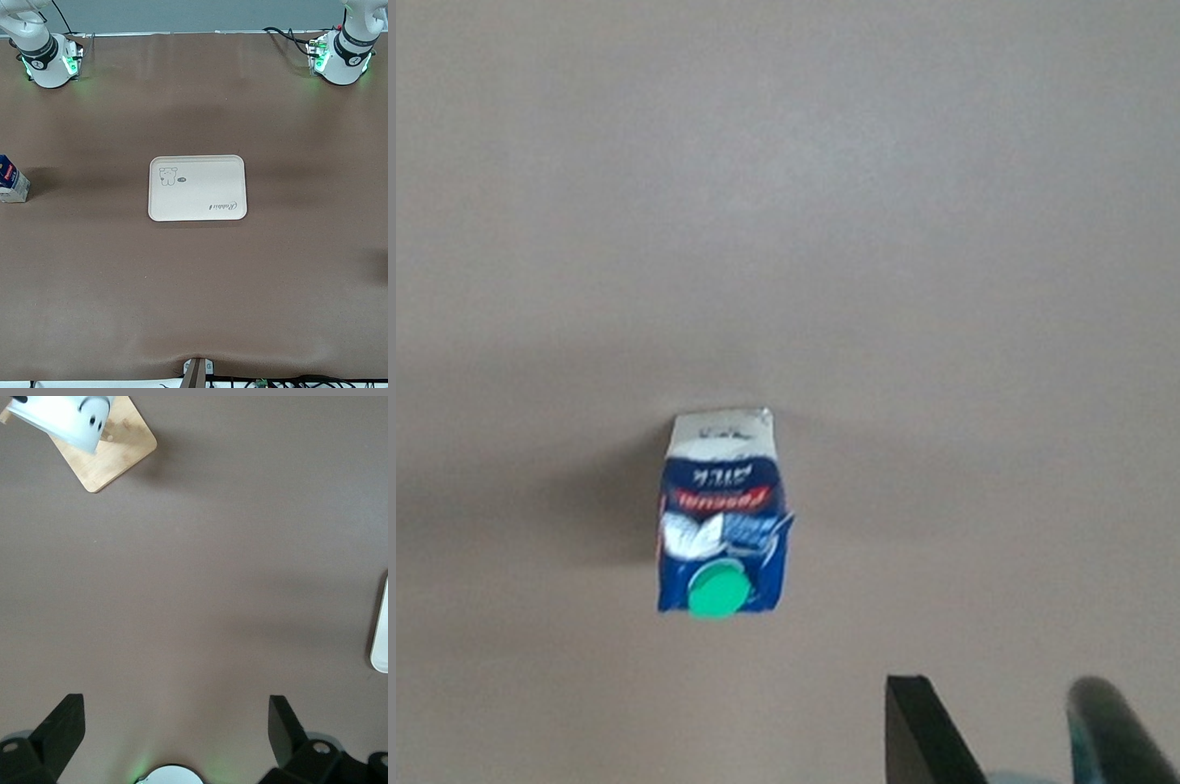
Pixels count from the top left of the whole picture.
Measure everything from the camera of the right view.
Q1. Please check if the fingers are aligned to the milk located at [724, 539] within 30 mm.
A1. no

Q2. Determine if the end effector, advanced 200 mm along its pointing direction, would still be short of the milk located at [724, 539].
A2. yes

